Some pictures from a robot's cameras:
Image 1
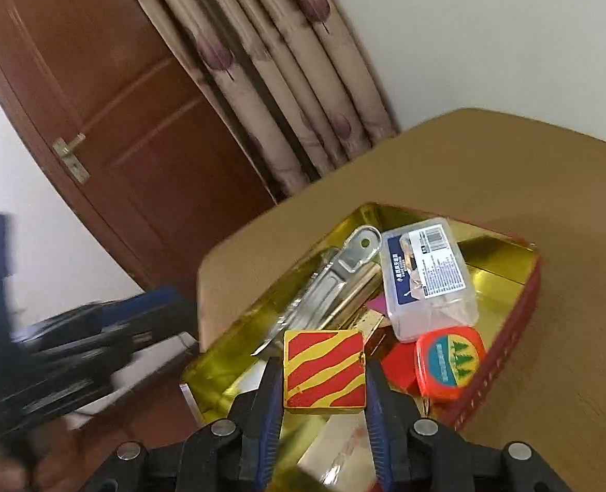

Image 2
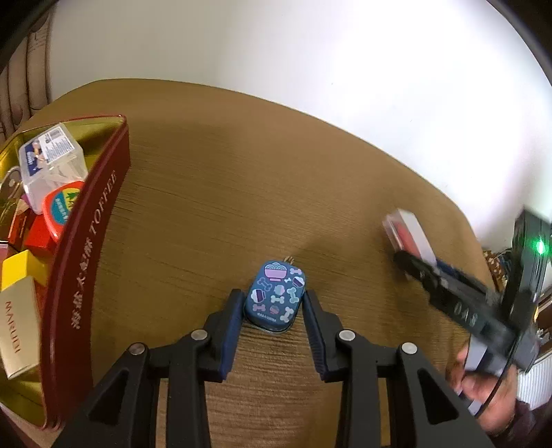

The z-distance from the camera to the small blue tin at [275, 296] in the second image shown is 107 millimetres.
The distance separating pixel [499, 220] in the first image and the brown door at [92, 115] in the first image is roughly 946 millimetres.
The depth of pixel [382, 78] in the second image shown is 305 millimetres.
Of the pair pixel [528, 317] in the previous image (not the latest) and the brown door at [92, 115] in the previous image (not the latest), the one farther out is the brown door at [92, 115] in the previous image (not the latest).
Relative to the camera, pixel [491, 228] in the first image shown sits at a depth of 279 millimetres.
